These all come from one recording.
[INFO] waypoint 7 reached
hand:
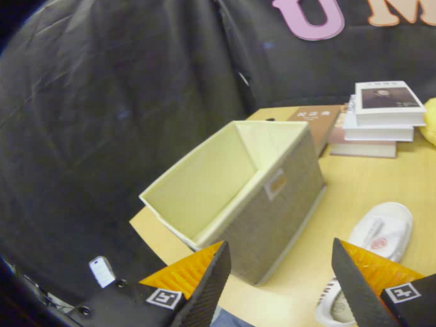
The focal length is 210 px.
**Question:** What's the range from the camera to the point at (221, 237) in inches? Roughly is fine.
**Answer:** Roughly 8 inches from the viewpoint.

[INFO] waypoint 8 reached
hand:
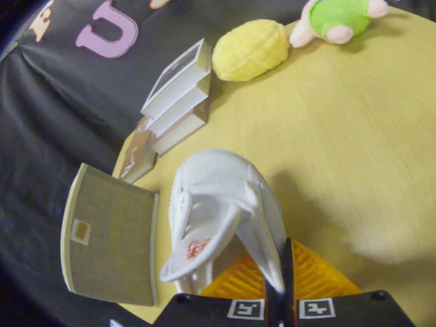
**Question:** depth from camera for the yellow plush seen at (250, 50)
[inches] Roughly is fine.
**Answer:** Somewhere near 12 inches.

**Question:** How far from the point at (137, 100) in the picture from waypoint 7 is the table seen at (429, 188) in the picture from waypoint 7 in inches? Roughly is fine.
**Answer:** I'd say 39 inches.

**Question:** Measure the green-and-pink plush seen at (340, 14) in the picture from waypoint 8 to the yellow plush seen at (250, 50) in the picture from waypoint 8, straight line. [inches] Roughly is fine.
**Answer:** roughly 7 inches

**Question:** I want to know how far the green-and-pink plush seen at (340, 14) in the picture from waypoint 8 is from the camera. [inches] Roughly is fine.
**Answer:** Somewhere near 8 inches.

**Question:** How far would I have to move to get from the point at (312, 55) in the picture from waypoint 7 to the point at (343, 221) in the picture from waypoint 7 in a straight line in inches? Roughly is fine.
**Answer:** About 33 inches.

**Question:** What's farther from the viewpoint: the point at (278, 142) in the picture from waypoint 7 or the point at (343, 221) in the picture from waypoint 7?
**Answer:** The point at (278, 142) in the picture from waypoint 7 is farther.

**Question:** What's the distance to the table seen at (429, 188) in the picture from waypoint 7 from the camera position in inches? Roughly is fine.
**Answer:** It's about 9 inches away.

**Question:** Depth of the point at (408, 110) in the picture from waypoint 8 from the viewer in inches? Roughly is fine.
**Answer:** About 6 inches from the camera.

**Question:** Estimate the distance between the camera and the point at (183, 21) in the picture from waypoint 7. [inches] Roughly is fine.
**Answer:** Roughly 32 inches.

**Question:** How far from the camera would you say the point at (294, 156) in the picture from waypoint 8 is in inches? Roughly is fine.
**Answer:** 9 inches from the camera.

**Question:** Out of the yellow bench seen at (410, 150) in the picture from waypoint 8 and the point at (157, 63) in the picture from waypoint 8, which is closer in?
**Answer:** Closer: the yellow bench seen at (410, 150) in the picture from waypoint 8

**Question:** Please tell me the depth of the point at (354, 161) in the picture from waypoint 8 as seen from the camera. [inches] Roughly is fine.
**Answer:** Its depth is about 7 inches.

